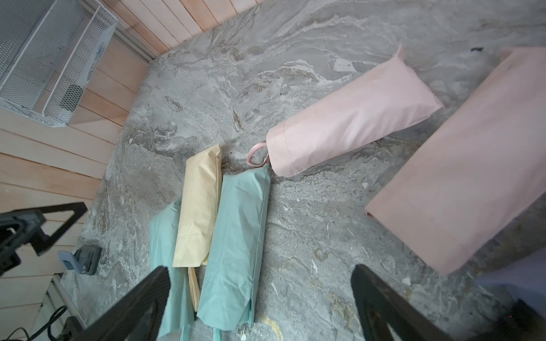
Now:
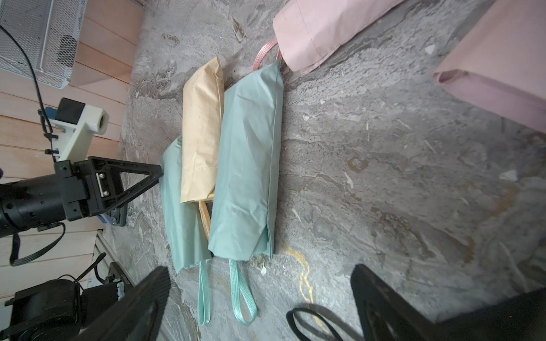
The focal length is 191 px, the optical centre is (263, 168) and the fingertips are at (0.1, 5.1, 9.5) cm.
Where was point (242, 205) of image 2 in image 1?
[232, 279]
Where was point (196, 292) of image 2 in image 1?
out of view
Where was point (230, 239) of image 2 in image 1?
[220, 310]
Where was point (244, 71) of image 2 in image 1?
[239, 155]
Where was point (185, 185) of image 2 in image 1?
[179, 251]
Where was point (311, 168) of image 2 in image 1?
[288, 251]
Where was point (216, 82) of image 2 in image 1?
[216, 163]
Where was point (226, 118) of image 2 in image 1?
[224, 202]
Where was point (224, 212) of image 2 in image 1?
[217, 284]
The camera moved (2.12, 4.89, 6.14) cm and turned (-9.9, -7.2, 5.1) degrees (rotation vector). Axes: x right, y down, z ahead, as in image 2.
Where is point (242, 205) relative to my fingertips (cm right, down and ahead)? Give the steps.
Match in image 1: (232, 279)
Lens distortion: small, but non-square pixels can throw off triangulation
Depth by eye ≈ 17.2 cm
Right of the camera ≈ -1.9 cm
Down from the camera ≈ 3.1 cm
From the fingertips = (right, down, depth) - fingertips = (-1.9, 3.1, 17.2) - (0.1, 5.1, 9.5) = (-2.0, -2.0, 7.7) cm
Would the fingertips close on that exact spot? no
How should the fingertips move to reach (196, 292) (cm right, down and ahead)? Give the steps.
Match in image 1: out of view, so can't triangulate
Depth by eye ≈ 26.1 cm
Right of the camera ≈ -9.1 cm
Down from the camera ≈ 15.8 cm
From the fingertips = (right, down, depth) - fingertips = (-9.1, 15.8, 26.1) - (0.1, 5.1, 9.5) = (-9.2, 10.7, 16.6) cm
Would the fingertips close on that exact spot? no
